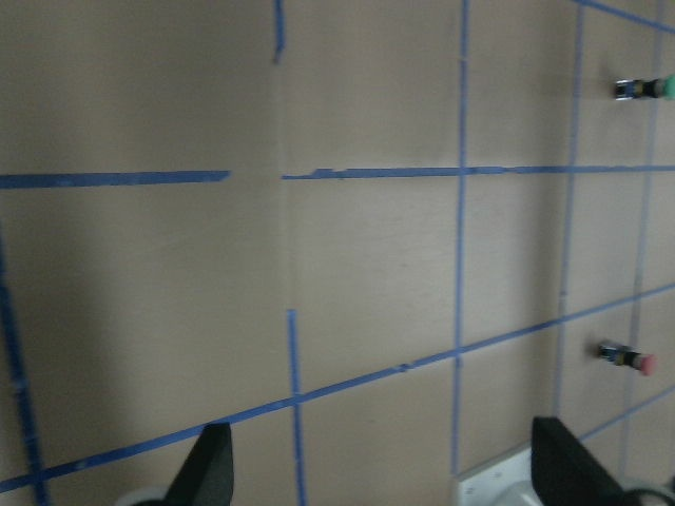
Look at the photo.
Of point (478, 445) and point (266, 486), which is a longer way from the camera? Point (478, 445).
Guess how far point (517, 303) is from the lens. [m] 0.722 m.
what is distance of point (76, 397) to the camera
[m] 0.406 m.
How much more distant from the viewpoint is point (514, 483) than point (381, 382)? [m] 0.172 m.
Depth of point (644, 341) from the viewer? [m] 0.972 m.
Give an estimate of the distance between point (478, 445) and point (514, 483). [m] 0.111 m.
